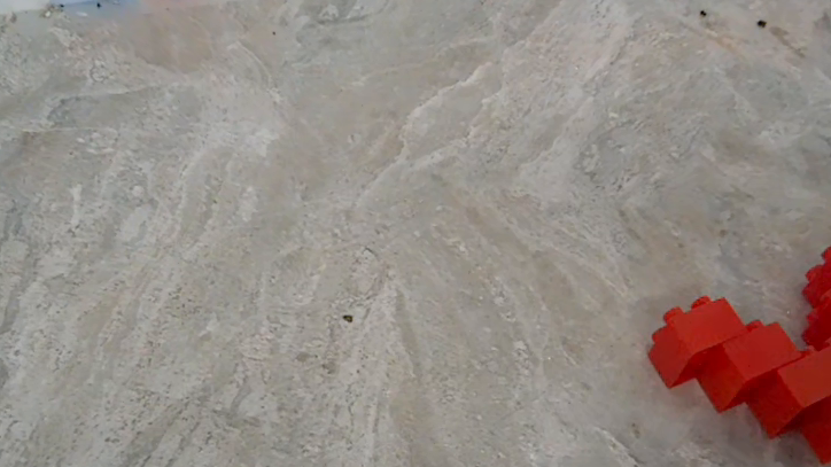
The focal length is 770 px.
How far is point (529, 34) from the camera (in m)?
0.478
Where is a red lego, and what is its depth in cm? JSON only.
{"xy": [697, 331], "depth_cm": 34.7}
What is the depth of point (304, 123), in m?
0.425
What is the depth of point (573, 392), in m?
0.360
